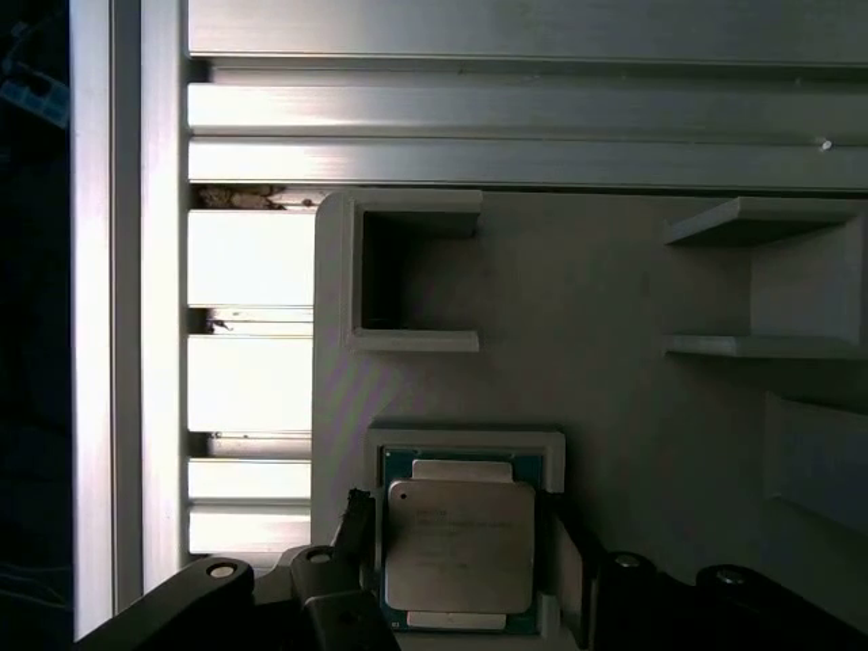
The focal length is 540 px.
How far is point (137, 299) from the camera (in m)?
0.172
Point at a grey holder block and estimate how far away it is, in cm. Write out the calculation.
Position in the image: (387, 224)
Opposite edges: (399, 190), (399, 351)
Span in the image = 351 - 190 = 161 px
True span ≈ 3.9 cm
Depth = focal length · true span / span in the image = 540 · 3.9 / 161 = 13.1 cm
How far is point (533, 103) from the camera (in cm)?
17.1
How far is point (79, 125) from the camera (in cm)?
16.8
